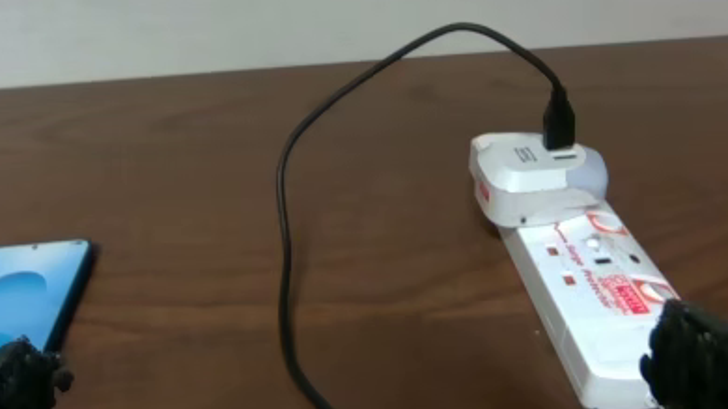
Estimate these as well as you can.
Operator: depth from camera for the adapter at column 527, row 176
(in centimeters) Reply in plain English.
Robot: The depth of the adapter at column 527, row 176 is 32.8 centimeters.
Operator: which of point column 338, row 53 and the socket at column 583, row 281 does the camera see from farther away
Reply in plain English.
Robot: As for point column 338, row 53 and the socket at column 583, row 281, the farther away is point column 338, row 53.
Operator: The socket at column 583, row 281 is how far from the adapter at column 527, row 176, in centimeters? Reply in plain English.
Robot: Measured in 3D, the distance from the adapter at column 527, row 176 to the socket at column 583, row 281 is 6.0 centimeters.
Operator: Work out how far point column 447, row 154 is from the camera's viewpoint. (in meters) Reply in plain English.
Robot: The z-distance from the camera to point column 447, row 154 is 0.451 meters.
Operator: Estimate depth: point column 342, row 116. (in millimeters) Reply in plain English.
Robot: In camera coordinates, point column 342, row 116 has a depth of 503 millimeters.
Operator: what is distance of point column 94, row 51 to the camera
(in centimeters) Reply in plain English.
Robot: From the lens, point column 94, row 51 is about 57.8 centimeters away.
